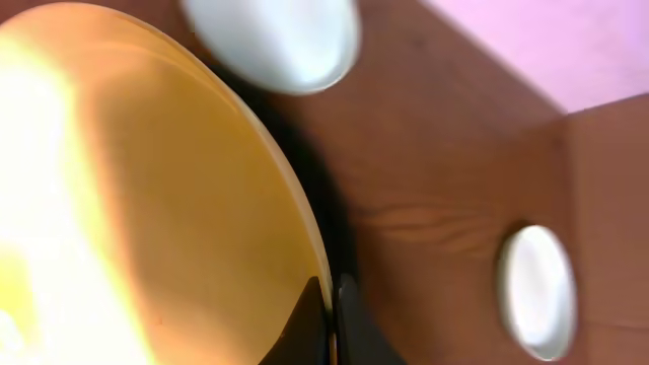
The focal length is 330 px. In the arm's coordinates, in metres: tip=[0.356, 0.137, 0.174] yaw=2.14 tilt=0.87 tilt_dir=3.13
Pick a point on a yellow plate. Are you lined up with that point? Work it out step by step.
Yellow plate: pixel (133, 203)
Going straight down, the gripper lands at: (284, 296)
Gap right in the image ≈ -0.048 m
Gap up in the image ≈ 0.035 m
Image right, in the arm's axes = (cos(yaw), sin(yaw)) = (cos(2.14), sin(2.14)) = (-0.539, 0.842)
Image up, in the arm's axes = (-sin(yaw), cos(yaw)) = (-0.842, -0.539)
Move = gap right × image right + gap up × image up = -0.048 × (-0.539, 0.842) + 0.035 × (-0.842, -0.539) = (-0.004, -0.059) m
Goal = tip + move = (0.356, 0.137) + (-0.004, -0.059) = (0.352, 0.078) m
Length of the move = √((-0.004)² + (-0.059)²) = 0.059 m
Lined up (within 0.02 m)? 0.059 ≥ 0.02, so no
